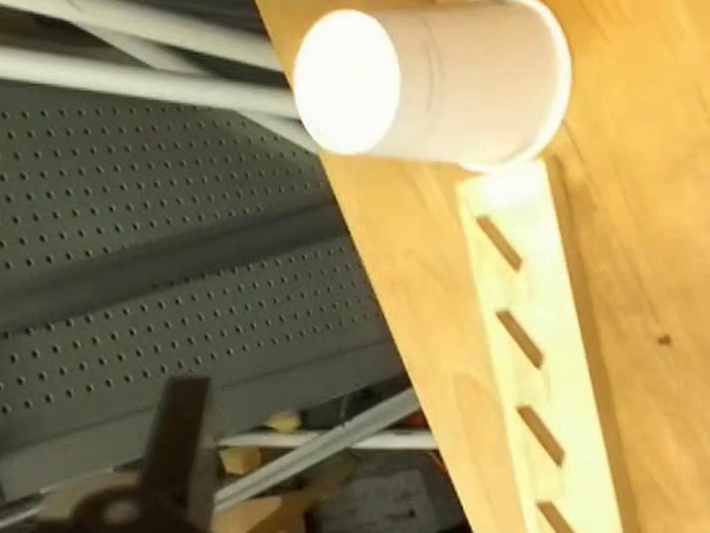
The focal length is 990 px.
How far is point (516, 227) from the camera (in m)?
0.476
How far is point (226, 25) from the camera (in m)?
1.025
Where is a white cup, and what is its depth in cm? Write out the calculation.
Location: (436, 82)
Opposite edges: (423, 7), (443, 160)
Size in the image = sqrt((443 - 423)**2 + (160 - 7)**2) = 154 px
Real size ~ 6.5 cm
Distance = focal length * real size / size in the image = 990 * 6.5 / 154 = 41.8 cm
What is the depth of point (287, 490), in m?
1.793
